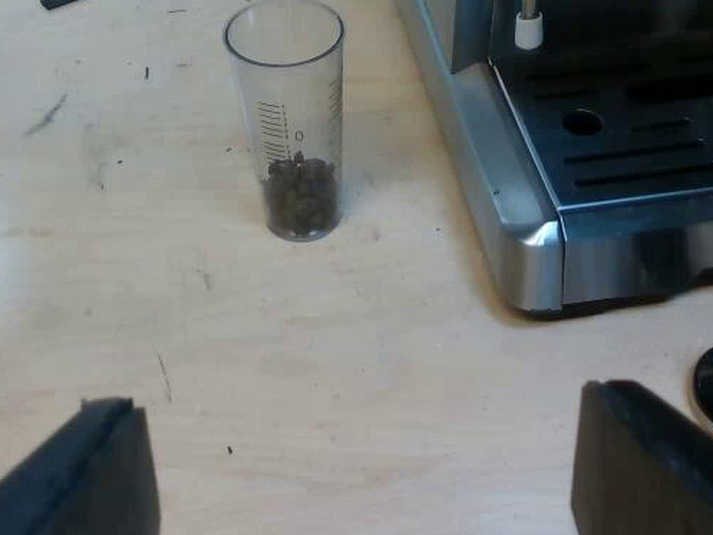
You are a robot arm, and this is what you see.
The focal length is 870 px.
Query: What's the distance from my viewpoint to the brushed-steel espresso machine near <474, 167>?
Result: 41.8 centimetres
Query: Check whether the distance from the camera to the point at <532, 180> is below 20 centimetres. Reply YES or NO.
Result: NO
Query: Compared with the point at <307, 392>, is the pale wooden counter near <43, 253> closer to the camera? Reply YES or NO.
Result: NO
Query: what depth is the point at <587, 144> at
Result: 40.7 centimetres
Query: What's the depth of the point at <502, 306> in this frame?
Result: 41.6 centimetres
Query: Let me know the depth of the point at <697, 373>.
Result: 37.9 centimetres
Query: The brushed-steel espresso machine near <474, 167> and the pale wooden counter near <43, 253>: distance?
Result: 22.4 centimetres
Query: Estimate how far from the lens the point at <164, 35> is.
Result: 57.7 centimetres
